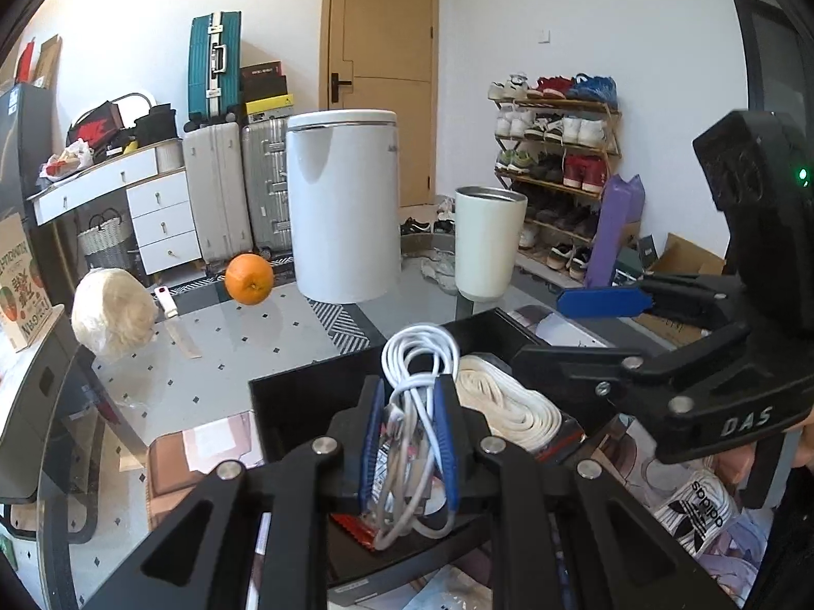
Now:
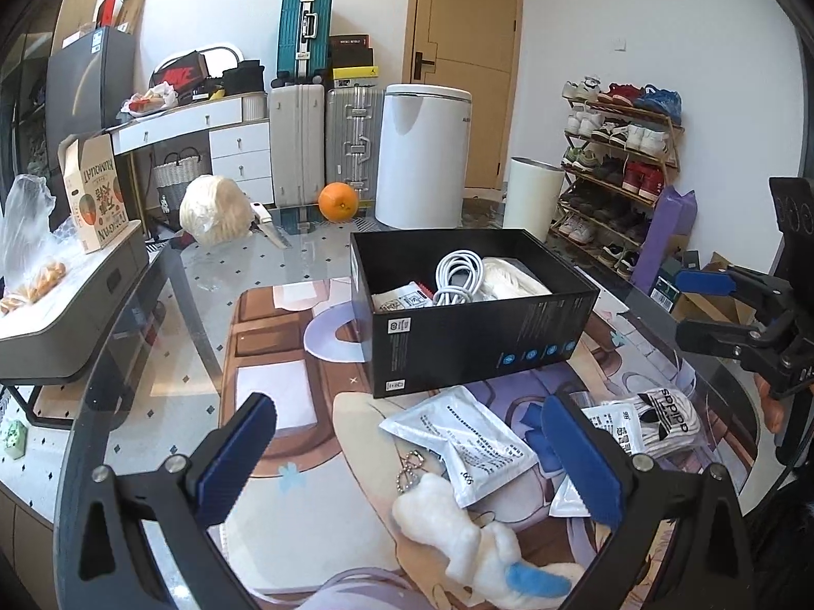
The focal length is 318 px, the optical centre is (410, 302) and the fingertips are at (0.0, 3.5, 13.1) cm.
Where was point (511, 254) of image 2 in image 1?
[484, 346]
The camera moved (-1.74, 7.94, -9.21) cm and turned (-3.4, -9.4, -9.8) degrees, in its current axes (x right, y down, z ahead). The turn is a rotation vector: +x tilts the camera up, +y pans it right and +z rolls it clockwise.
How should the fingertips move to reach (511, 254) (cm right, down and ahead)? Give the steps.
Same point in image 1: (484, 346)
Lens distortion: small
Corrected for the turn = (484, 346) rotated by (3.4, 9.4, 9.8) degrees = (533, 346)
Shift in y = 346 − 254 = 92 px
Pixels from centre = 346 − 302 = 44 px
Depth = (focal length × move down − pixels from centre × move ahead) / shift = (318 × 7.94 − 44 × (-9.21)) / 92 = (2524.92 − (-405.24)) / 92 = 2930.16 / 92 = 31.8 cm
Right of the camera ≈ 10.6 cm
Down from the camera ≈ -5.0 cm
From the fingertips = (right, down, depth) − fingertips = (10.6, -5.0, 31.8) − (0.0, 3.5, 13.1) = (10.6, -8.5, 18.7) cm
Is that point where the fingertips would close? no
